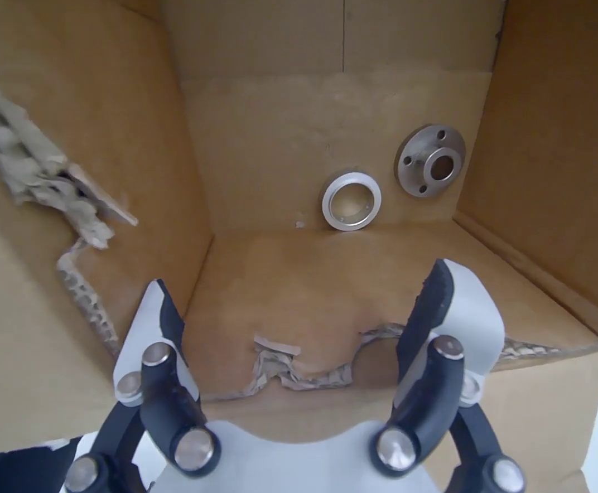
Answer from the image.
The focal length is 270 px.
Quick one: depth of the flange at x=429, y=160?
A: 4 inches
B: 29 inches
C: 15 inches
D: 8 inches
Answer: D
Quick one: depth of the spot at x=350, y=44?
A: 10 inches
B: 7 inches
C: 14 inches
Answer: B
Quick one: depth of the spot at x=360, y=414?
A: 7 inches
B: 4 inches
Answer: B
Quick one: depth of the spot at x=474, y=300?
A: 3 inches
B: 4 inches
Answer: A
Quick one: depth of the spot at x=327, y=284?
A: 6 inches
B: 4 inches
Answer: A
Quick one: depth of the spot at x=315, y=159?
A: 2 inches
B: 4 inches
C: 16 inches
D: 8 inches
Answer: D
how far away is the spot at x=360, y=414 from the flange at x=429, y=160
A: 4 inches
B: 2 inches
C: 7 inches
D: 1 inch
Answer: C
